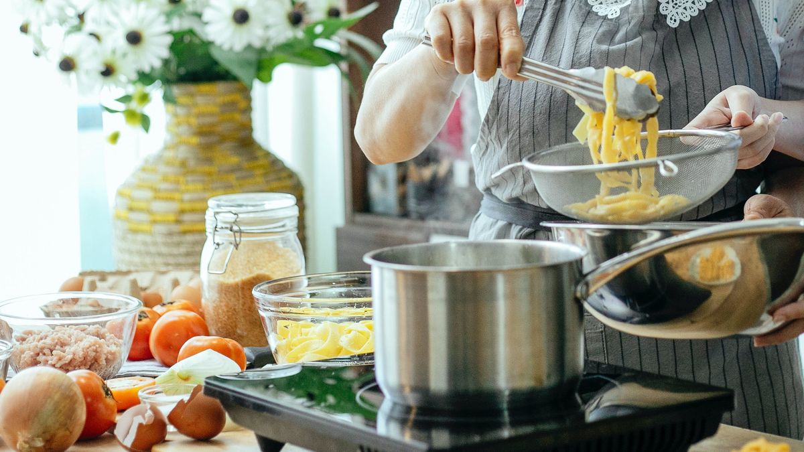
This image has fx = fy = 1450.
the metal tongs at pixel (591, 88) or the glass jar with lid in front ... the metal tongs
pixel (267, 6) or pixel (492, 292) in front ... pixel (492, 292)
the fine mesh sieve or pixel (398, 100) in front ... the fine mesh sieve
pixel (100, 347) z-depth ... 147 centimeters
